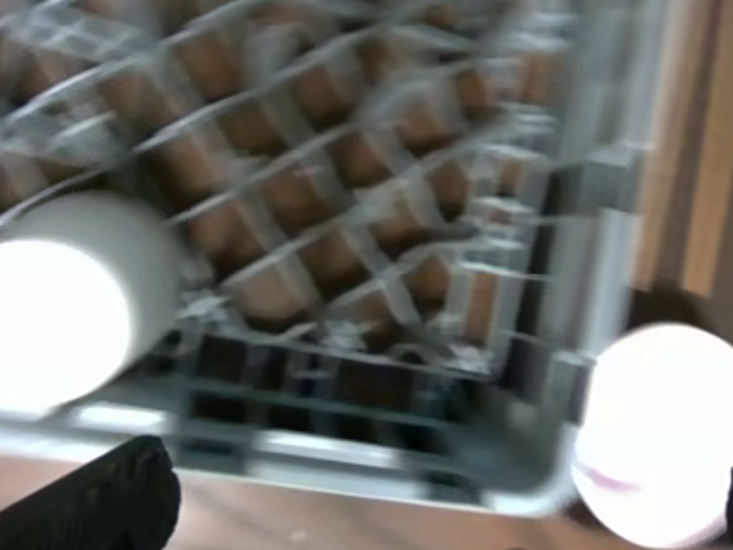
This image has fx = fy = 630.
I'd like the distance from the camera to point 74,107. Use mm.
299
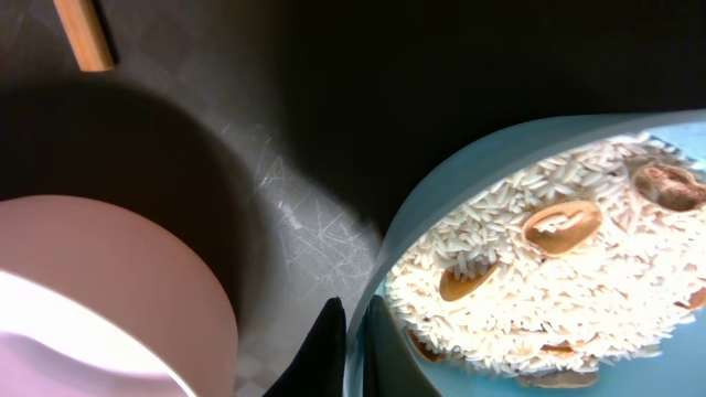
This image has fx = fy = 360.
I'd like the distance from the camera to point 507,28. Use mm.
90
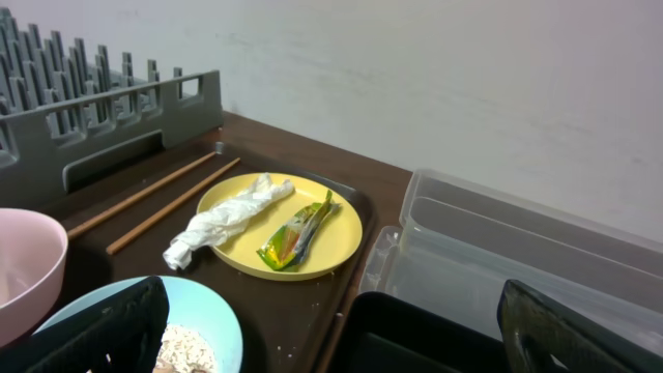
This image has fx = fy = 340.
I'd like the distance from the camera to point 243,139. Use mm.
591
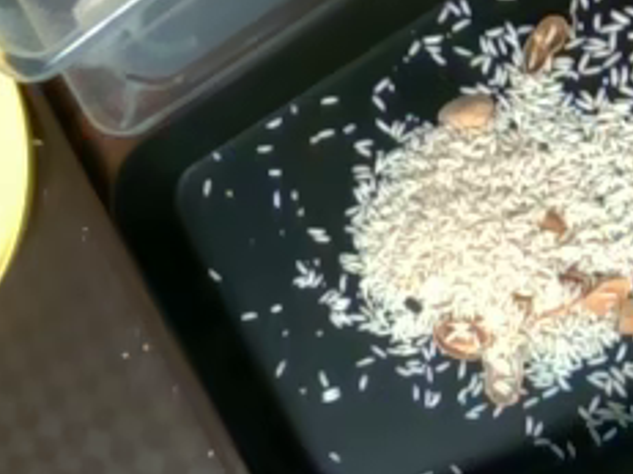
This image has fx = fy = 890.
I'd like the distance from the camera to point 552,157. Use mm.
331
